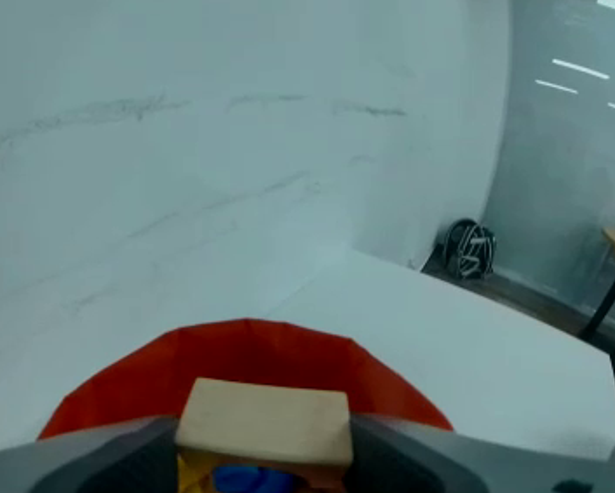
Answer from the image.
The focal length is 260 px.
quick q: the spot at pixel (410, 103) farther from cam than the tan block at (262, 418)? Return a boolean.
True
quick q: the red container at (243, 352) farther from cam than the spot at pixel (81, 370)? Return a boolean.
False
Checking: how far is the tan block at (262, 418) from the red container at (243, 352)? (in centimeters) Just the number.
5.3
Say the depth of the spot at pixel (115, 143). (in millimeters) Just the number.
148
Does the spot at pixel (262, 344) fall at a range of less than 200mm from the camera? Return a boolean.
True
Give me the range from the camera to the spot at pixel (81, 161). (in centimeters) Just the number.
13.1
